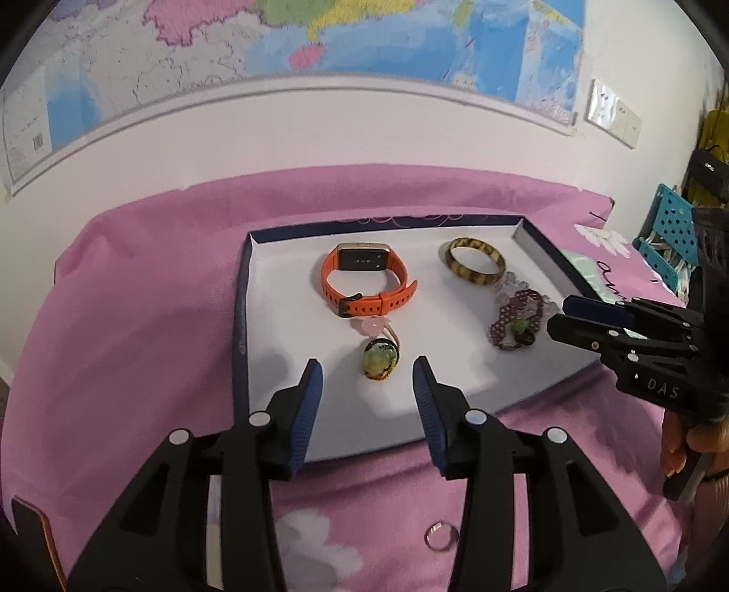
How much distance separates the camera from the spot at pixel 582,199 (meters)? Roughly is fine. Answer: 0.41
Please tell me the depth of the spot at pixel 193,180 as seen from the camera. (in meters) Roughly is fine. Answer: 0.26
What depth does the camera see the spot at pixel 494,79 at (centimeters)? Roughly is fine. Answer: 25
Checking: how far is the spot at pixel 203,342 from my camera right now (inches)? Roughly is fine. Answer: 7
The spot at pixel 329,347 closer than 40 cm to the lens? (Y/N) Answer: Y
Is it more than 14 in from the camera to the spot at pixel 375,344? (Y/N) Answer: N
